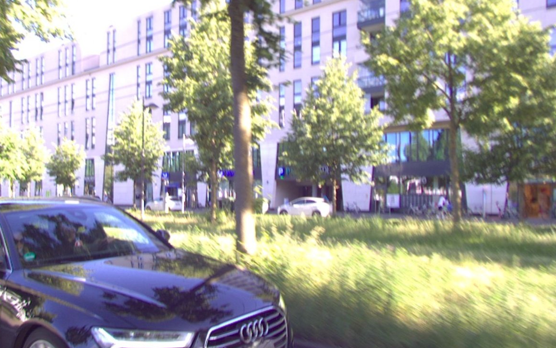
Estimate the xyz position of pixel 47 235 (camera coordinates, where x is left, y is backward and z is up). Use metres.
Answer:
(2.47, -4.79, -0.64)

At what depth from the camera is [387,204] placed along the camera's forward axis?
4302 centimetres

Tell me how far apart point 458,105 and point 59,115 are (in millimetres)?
69511

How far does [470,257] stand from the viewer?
1148cm

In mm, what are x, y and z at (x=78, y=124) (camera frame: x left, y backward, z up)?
(30542, -69277, 7484)

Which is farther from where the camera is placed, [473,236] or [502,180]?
[502,180]

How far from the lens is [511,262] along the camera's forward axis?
1080cm

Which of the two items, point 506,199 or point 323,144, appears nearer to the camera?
point 323,144

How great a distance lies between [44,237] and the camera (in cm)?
478

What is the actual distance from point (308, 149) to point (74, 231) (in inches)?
993

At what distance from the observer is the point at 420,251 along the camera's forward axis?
12.7 m

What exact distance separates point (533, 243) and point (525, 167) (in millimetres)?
11592

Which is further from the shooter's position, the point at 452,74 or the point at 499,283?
the point at 452,74

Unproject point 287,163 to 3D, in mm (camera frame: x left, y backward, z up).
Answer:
(-535, -29785, 664)

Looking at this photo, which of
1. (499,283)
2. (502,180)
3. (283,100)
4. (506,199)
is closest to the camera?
(499,283)

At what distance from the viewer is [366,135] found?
31608 millimetres

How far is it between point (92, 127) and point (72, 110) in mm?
6356

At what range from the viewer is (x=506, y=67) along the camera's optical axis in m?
15.1

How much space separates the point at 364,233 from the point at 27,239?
40.9 feet

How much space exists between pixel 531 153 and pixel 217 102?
15420mm

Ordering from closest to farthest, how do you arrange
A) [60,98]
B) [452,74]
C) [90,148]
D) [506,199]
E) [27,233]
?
[27,233]
[452,74]
[506,199]
[90,148]
[60,98]

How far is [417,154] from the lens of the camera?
41929 millimetres

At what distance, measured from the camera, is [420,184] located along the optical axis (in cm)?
4759
